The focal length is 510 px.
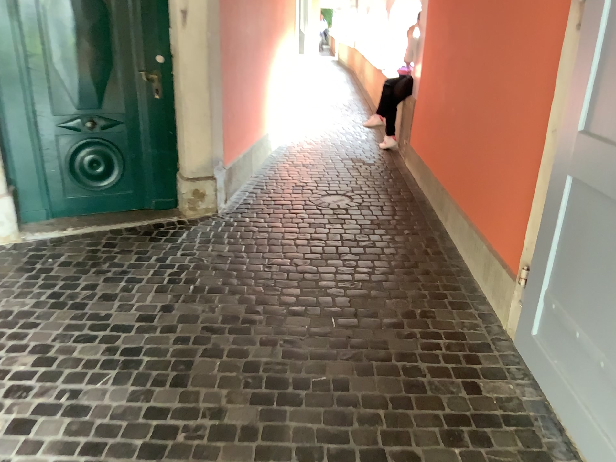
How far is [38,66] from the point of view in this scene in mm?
3182

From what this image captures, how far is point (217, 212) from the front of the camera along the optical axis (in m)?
3.75

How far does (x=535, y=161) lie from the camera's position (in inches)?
88.1

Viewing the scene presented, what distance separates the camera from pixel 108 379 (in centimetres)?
209

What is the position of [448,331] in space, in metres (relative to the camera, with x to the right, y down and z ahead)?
(0.67, 0.48, 2.45)

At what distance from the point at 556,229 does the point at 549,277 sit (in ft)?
0.65

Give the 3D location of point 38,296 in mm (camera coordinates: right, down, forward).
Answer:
(-1407, 345, 2665)

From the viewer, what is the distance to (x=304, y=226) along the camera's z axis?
3543 millimetres

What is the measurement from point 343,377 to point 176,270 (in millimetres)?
1273

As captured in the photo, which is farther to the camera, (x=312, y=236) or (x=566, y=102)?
(x=312, y=236)

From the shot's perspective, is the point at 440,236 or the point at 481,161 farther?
the point at 440,236

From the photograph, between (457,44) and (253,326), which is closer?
(253,326)

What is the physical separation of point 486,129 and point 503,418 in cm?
156

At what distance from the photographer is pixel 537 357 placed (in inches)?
81.9

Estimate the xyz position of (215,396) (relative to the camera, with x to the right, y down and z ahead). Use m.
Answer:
(-0.36, 0.65, 2.02)

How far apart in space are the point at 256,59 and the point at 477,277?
299 centimetres

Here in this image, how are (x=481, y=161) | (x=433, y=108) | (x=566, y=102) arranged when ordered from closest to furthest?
1. (x=566, y=102)
2. (x=481, y=161)
3. (x=433, y=108)

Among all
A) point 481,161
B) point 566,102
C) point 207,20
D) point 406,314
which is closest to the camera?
point 566,102

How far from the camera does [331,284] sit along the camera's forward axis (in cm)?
283

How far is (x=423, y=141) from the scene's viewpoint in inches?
172

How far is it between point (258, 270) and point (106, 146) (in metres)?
1.49

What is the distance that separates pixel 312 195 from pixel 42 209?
1.94 meters

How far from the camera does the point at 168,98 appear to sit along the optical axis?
140 inches
